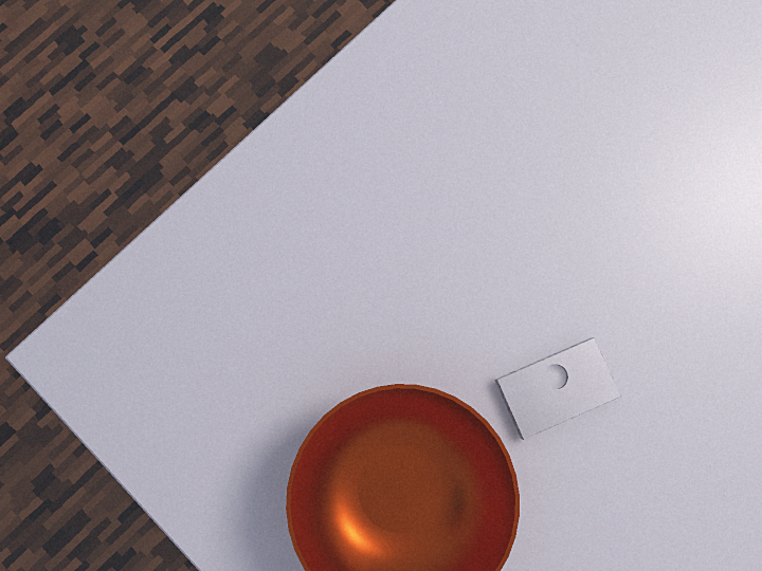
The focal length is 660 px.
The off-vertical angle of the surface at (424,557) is 55 deg.
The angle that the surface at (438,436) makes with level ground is 34 deg.
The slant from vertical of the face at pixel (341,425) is 36 deg.
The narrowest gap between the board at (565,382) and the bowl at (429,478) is 35 mm.
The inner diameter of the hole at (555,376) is 19 mm.
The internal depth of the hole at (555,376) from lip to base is 4 mm.
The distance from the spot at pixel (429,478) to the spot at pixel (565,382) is 127 mm.
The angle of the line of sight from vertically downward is 7 deg.
